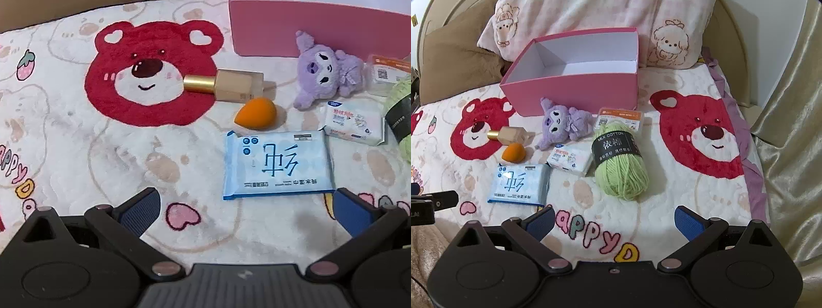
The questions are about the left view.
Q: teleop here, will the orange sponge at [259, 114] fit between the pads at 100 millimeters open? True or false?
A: True.
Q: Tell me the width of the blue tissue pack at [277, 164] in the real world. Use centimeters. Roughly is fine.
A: 8 centimeters.
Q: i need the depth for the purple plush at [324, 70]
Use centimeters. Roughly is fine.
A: 35 centimeters.
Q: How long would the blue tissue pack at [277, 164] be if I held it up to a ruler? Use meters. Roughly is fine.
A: 0.12 meters.
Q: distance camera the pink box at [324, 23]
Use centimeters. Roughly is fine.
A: 35 centimeters.
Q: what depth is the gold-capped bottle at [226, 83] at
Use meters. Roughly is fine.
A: 0.36 meters.
